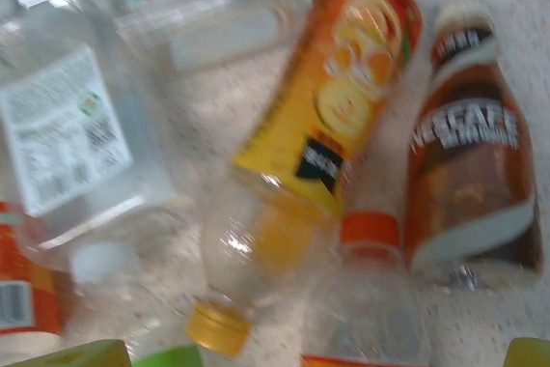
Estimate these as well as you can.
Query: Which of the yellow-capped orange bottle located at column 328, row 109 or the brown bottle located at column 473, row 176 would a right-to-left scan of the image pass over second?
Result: The yellow-capped orange bottle
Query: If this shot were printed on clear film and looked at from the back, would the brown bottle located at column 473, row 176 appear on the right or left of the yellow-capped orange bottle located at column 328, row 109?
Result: Left
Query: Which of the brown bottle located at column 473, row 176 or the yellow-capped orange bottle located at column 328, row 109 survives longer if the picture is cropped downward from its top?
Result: The brown bottle
